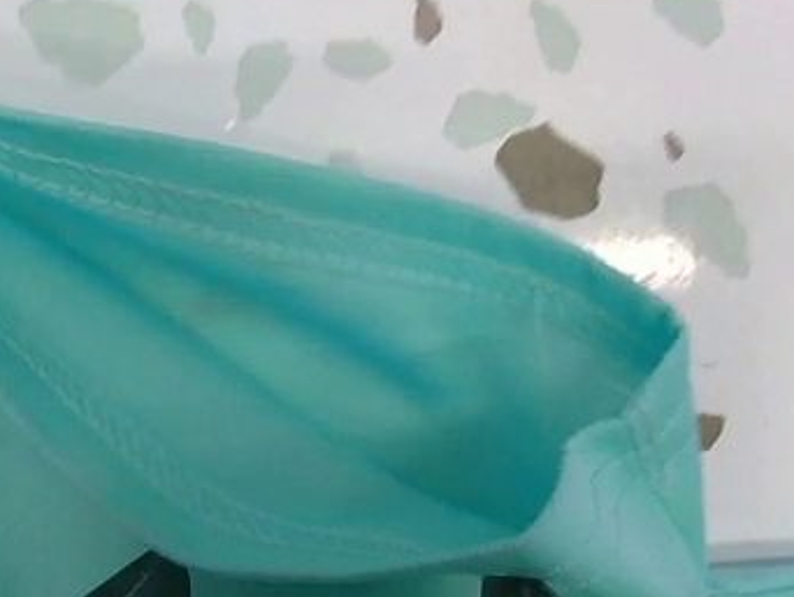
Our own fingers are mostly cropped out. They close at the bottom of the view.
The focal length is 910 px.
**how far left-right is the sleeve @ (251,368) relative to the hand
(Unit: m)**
From here, 0.015 m left.

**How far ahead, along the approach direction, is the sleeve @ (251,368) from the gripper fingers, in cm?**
Looks like 3.5 cm.

